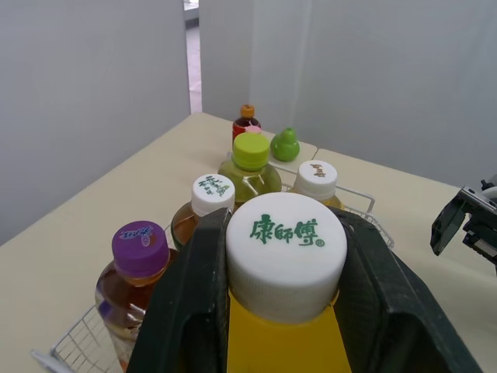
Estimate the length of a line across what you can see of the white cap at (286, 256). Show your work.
True span ≈ 3.4 cm
Edges: (286, 193), (286, 322)
Span in the image = 322 - 193 = 129 px
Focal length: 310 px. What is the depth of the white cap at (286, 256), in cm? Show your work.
Depth = focal length × true span / span in the image = 310 × 3.4 / 129 = 8.2 cm
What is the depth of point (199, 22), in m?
0.902
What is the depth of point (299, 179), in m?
0.330
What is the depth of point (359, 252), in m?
0.070
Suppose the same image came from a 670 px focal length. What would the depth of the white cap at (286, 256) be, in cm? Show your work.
Depth = focal length × true span / span in the image = 670 × 3.4 / 129 = 17.7 cm
